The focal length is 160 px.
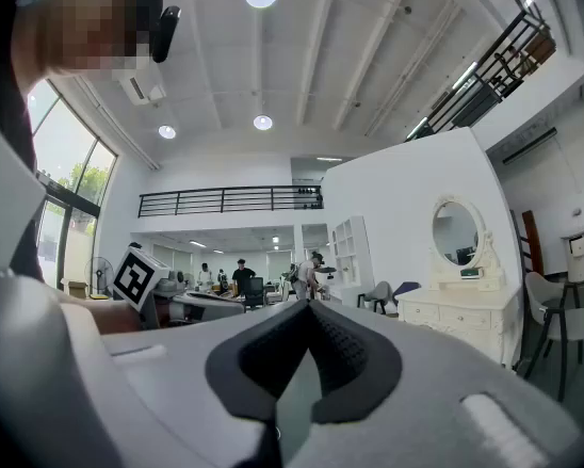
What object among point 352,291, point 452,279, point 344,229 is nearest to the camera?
point 452,279

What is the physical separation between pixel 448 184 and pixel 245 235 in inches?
187.82

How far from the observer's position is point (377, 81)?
315.7 centimetres

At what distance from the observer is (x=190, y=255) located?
5.63 meters

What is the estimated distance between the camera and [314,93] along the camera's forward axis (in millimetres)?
3835

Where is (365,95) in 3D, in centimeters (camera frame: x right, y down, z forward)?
(214.5, -426.6, 366.2)

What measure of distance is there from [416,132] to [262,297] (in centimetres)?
532.3

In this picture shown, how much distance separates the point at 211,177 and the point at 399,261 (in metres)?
5.16

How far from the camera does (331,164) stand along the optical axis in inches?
211.96

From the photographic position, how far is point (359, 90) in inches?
138.29

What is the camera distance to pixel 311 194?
4790 millimetres

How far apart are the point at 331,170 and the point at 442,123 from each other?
8.770 ft

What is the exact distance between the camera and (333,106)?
13.909 ft

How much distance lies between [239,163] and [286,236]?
8.941 feet

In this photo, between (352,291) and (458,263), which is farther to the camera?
(352,291)

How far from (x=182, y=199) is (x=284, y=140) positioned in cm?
370.0

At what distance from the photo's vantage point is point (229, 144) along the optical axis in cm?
478.5

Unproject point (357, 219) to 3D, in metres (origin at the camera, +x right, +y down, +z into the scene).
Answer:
(1.086, -0.244, 2.537)

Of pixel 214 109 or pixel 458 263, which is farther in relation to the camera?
pixel 214 109

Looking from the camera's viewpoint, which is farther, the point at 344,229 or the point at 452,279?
the point at 344,229

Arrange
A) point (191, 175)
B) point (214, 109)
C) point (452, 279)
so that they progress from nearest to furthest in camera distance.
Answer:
point (452, 279), point (214, 109), point (191, 175)

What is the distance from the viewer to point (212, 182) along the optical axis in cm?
454.1

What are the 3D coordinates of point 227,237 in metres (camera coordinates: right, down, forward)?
(-1.998, 0.109, 4.909)
